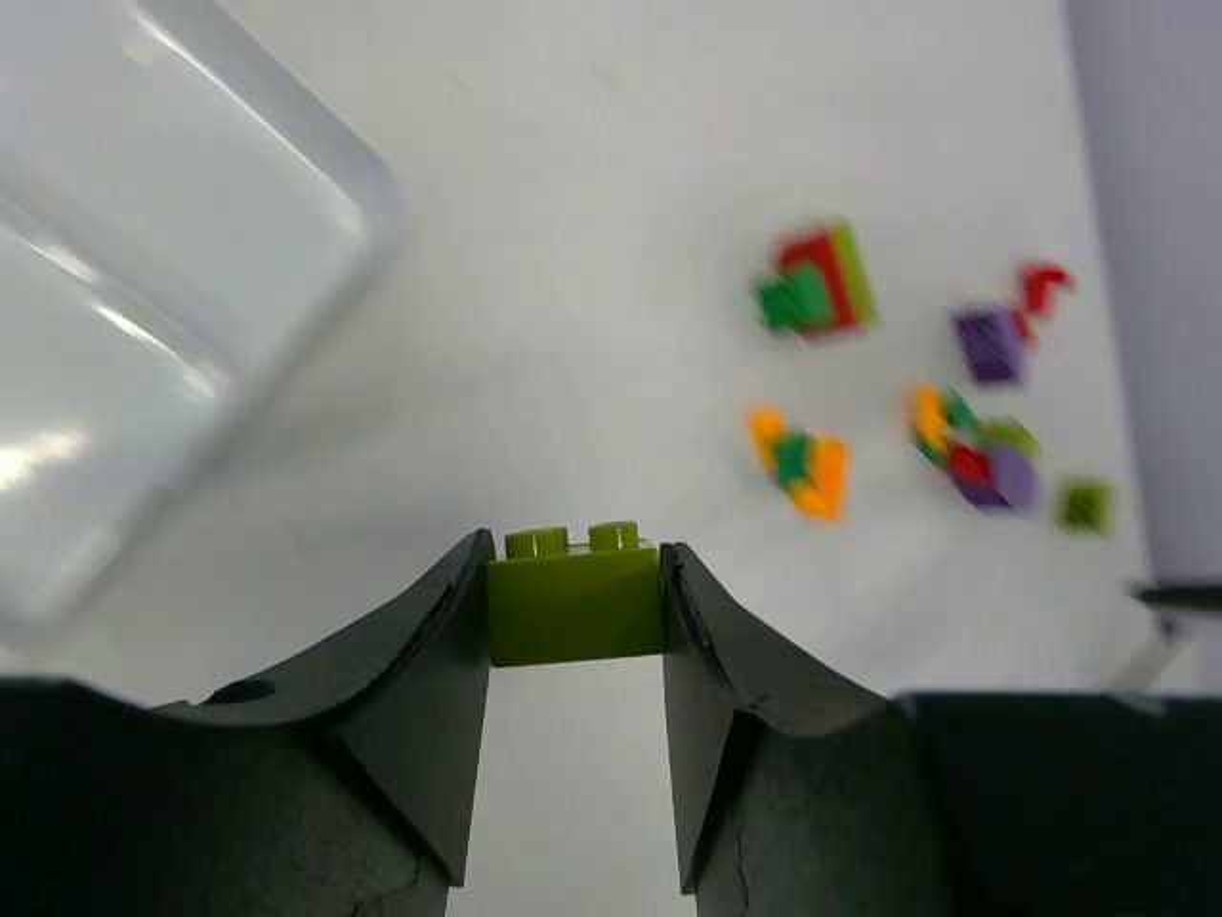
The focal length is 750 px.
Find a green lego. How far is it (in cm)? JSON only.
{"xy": [566, 602], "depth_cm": 13.2}
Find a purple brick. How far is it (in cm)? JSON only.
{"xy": [986, 329], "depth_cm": 52.2}
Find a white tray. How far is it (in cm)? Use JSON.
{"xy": [193, 211], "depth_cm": 26.3}
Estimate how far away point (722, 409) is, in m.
0.40
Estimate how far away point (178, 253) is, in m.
0.26
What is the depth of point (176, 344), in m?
0.26
